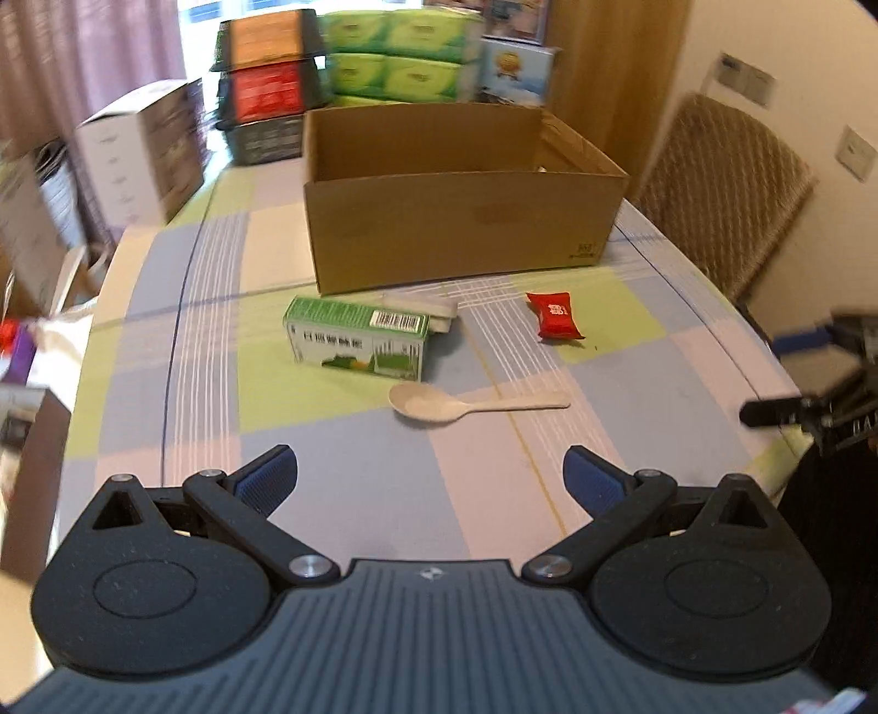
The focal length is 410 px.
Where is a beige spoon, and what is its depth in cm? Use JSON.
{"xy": [416, 400], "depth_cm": 32.5}
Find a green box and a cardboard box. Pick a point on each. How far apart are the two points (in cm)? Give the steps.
Green box: at (330, 333), depth ≈ 31.6 cm
Cardboard box: at (416, 191), depth ≈ 34.1 cm
Gap in the image plane ≈ 14.2 cm
Depth gap = 34.1 - 31.6 = 2.5 cm
Straight-line distance = sqrt(gap in the image plane^2 + depth gap^2) = sqrt(14.2^2 + 2.5^2) = 14.4 cm
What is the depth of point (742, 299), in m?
0.803
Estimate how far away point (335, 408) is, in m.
0.326
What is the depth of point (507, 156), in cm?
55.6
